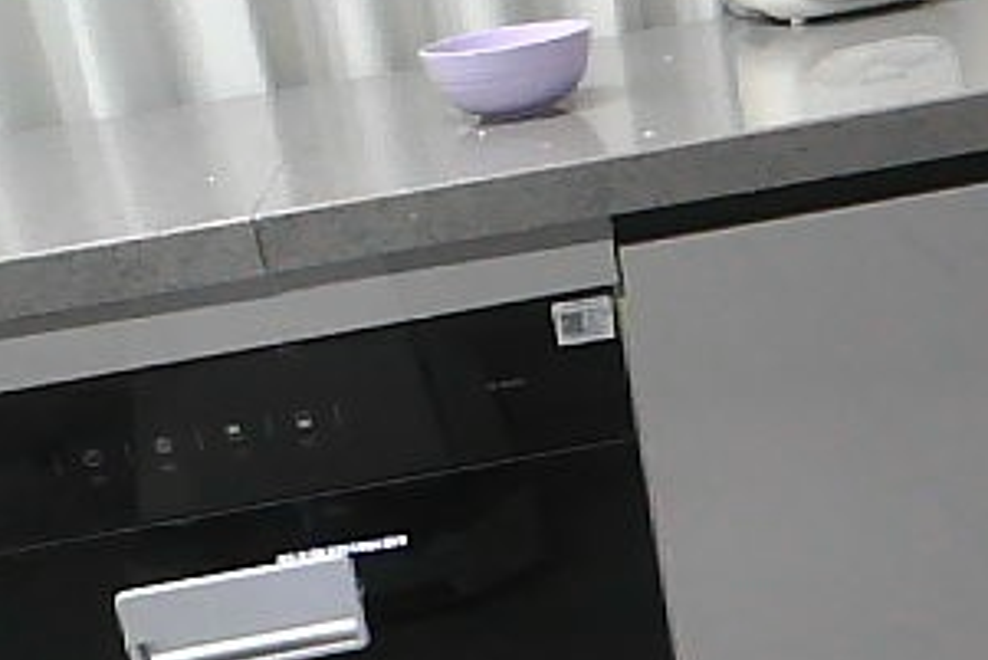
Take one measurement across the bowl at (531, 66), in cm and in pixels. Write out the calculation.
Physical span ≈ 11.3 cm
Opposite edges: (435, 83), (584, 58)
Apparent span = √((584 − 435)² + (83 − 58)²) = 151 px
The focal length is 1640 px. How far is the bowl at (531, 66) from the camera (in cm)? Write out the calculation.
Distance = focal length × physical span / apparent span = 1640 × 11.3 / 151 = 122.7 cm
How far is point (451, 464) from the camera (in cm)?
114.3
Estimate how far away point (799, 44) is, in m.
1.395
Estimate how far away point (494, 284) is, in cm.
110.0
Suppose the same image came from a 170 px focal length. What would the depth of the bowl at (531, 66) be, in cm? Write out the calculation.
Distance = focal length × physical span / apparent span = 170 × 11.3 / 151 = 12.7 cm
